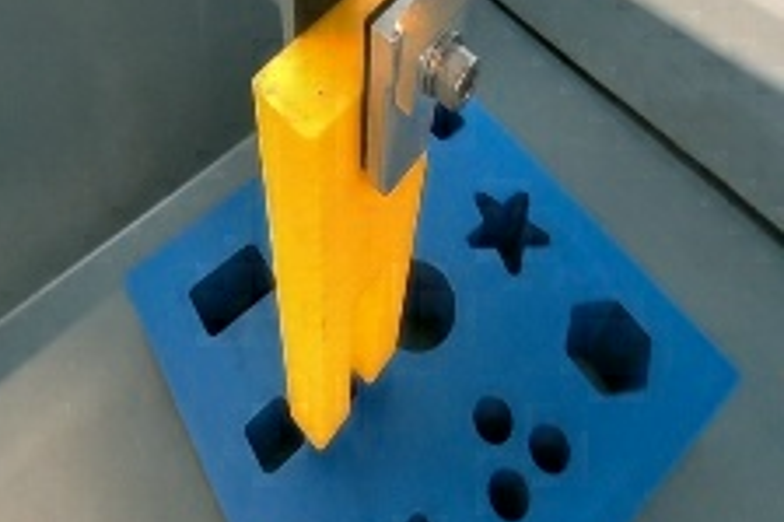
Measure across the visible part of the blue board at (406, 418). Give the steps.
Real size ≈ 23.6 cm
Edges: (221, 501), (669, 301)
Size in the image = √((669 - 221)² + (501 - 301)²) = 491 px
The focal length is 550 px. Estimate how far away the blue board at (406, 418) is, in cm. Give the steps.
Distance from the camera = focal length · real size / size in the image = 550 · 23.6 / 491 = 26.4 cm
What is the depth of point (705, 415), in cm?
25.3
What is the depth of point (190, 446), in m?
0.311
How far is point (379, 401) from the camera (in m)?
0.265
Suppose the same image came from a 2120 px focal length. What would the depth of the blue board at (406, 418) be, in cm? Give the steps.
Distance from the camera = focal length · real size / size in the image = 2120 · 23.6 / 491 = 101.9 cm
